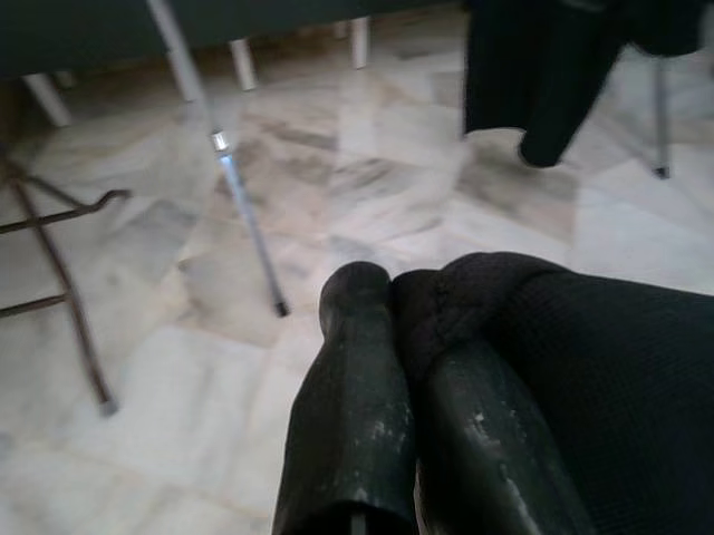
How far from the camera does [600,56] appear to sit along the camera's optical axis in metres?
0.854

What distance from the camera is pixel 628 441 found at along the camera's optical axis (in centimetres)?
6.8

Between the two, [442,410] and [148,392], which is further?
[148,392]

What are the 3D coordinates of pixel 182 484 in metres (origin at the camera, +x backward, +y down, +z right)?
(-0.761, 0.367, -0.301)

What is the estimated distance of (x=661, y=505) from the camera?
0.065 metres

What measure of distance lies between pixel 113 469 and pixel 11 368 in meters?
0.317

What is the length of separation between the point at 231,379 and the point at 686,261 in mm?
1015

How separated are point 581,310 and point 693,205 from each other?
132.4 centimetres

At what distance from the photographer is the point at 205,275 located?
100.6 cm

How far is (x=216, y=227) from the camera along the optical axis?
3.583 ft

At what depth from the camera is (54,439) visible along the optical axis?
811 mm

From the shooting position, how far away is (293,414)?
63 mm

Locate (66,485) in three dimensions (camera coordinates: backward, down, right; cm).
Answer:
(-77.0, 37.3, -50.3)

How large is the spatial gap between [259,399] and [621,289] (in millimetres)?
834

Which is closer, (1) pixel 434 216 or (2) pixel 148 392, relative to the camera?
(2) pixel 148 392

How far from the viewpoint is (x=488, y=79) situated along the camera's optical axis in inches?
38.39

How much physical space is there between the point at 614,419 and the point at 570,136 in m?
1.060

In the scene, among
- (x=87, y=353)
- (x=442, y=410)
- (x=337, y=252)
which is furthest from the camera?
(x=337, y=252)

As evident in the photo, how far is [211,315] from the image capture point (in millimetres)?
944

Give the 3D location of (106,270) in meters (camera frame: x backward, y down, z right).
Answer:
(-1.020, 0.007, -0.575)

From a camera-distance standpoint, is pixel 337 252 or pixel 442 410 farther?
pixel 337 252

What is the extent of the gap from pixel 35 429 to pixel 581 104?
1.234 m

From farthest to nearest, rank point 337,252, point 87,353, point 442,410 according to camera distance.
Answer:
point 337,252
point 87,353
point 442,410
